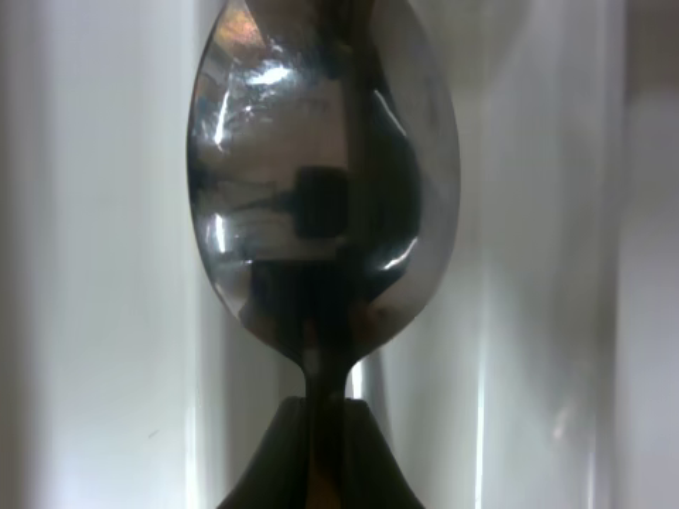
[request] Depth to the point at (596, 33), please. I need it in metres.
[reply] 0.169 metres
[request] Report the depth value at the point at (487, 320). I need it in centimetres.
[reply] 16.9 centimetres
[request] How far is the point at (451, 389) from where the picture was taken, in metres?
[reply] 0.171 metres
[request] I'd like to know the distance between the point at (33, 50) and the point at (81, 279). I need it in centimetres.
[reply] 7.8 centimetres
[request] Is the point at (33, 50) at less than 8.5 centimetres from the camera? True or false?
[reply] false
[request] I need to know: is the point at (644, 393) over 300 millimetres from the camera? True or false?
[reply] false
